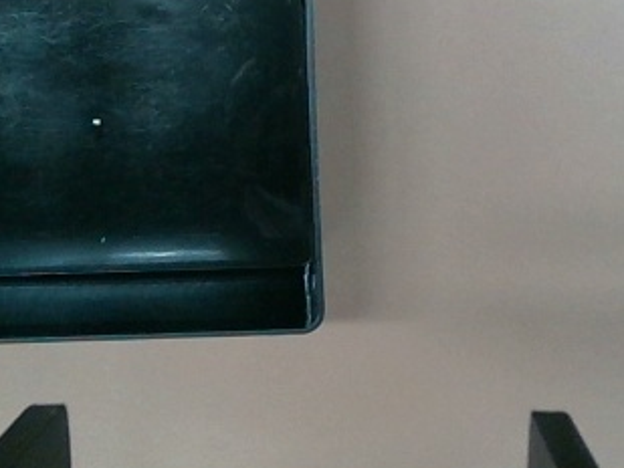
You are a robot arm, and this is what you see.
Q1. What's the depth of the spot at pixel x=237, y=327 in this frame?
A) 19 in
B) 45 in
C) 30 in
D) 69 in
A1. A) 19 in

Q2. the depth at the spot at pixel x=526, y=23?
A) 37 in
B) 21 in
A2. B) 21 in

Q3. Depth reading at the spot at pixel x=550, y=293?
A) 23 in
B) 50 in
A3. A) 23 in

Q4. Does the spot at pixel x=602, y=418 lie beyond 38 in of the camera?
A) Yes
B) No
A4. B) No

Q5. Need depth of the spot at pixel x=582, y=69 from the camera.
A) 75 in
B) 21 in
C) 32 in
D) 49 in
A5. B) 21 in

